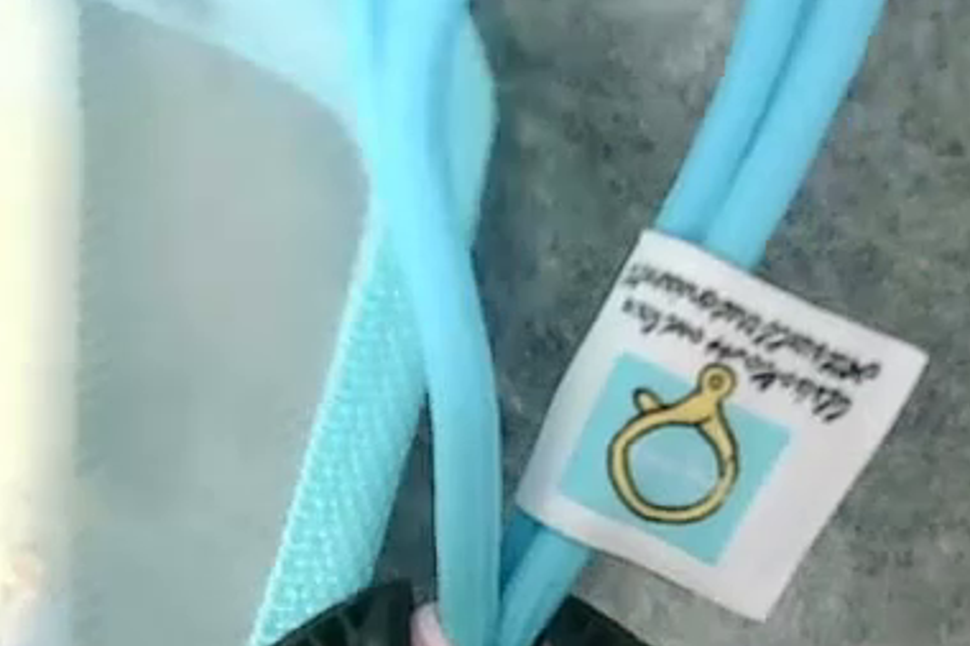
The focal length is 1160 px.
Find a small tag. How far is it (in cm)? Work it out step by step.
Pixel: (721, 463)
Endpoints: (651, 571), (781, 291)
Span in pixels = √((781 − 651)² + (571 − 291)²) = 309 px
True span ≈ 3.2 cm
Depth = focal length × true span / span in pixels = 1160 × 3.2 / 309 = 12.0 cm
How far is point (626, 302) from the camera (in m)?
0.11
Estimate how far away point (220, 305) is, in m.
0.14
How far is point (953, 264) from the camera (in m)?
0.13
